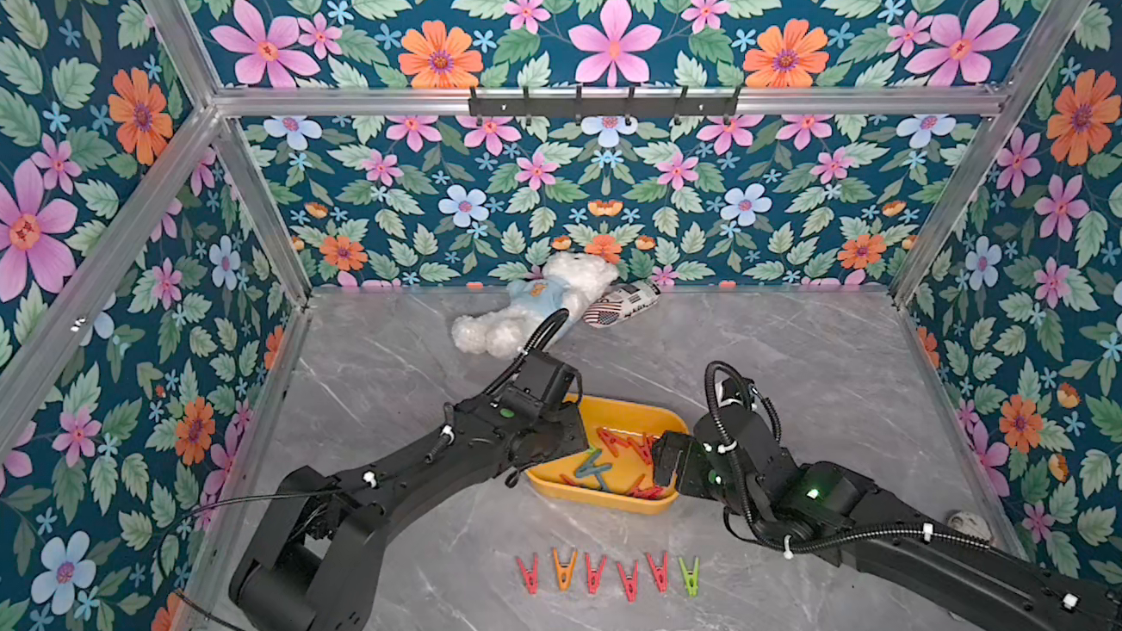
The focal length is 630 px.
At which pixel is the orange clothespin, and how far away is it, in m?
(564, 572), 0.872 m
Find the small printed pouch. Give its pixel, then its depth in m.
(625, 298), 1.164 m
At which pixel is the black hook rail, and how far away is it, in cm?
(527, 108), 95.0 cm
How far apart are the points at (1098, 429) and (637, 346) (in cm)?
65.9
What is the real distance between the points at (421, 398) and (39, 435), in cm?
50.8
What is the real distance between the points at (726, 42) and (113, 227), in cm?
83.6
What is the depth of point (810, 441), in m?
1.02
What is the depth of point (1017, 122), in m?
0.95
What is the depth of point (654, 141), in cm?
102.8
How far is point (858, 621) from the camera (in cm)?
84.1
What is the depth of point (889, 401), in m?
1.07
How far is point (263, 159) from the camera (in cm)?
104.3
